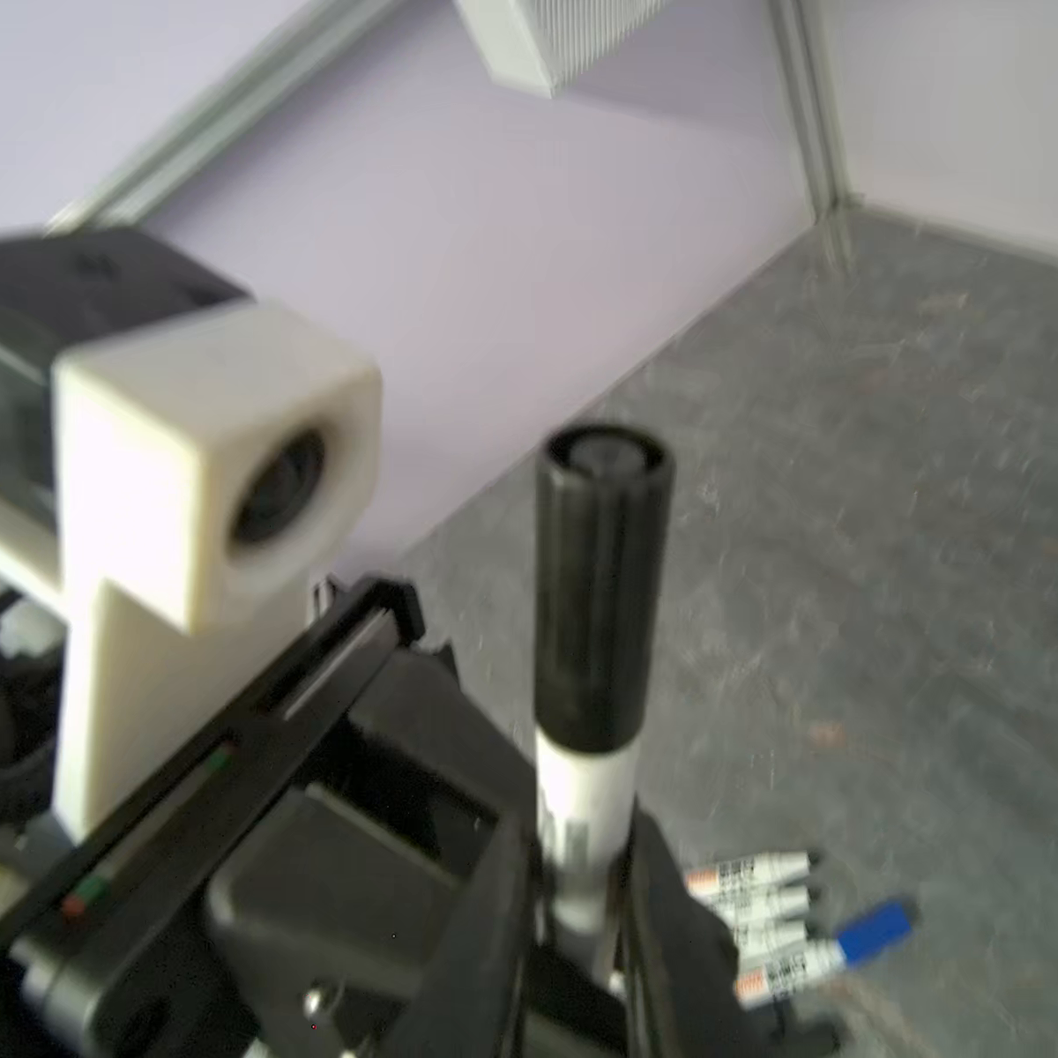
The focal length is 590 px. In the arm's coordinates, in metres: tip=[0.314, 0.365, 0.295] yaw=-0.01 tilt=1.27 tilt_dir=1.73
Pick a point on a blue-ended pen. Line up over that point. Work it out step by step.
Blue-ended pen: at (871, 929)
Going straight down, the gripper lands at: (851, 1017)
Error right in the picture ≈ 0.020 m
Error up in the picture ≈ 0.029 m
Picture right, in the arm's axes = (cos(yaw), sin(yaw)) = (cos(-0.01), sin(-0.01)) = (1.000, -0.010)
Picture up, in the arm's axes = (-sin(yaw), cos(yaw)) = (0.010, 1.000)
Move = error right * picture right + error up * picture up = 0.020 * (1.000, -0.010) + 0.029 * (0.010, 1.000) = (0.020, 0.029) m
Target = tip + move = (0.314, 0.365) + (0.020, 0.029) = (0.334, 0.394) m
Distance to move = sqrt(0.020^2 + 0.029^2) = 0.035 m
Already lined up (within 0.02 m)? 0.035 >= 0.02, so no
